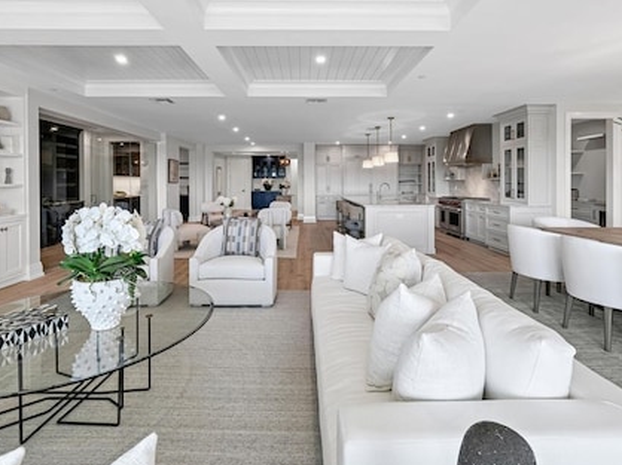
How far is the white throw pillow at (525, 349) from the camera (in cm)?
120.2
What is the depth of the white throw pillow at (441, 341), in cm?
119.5
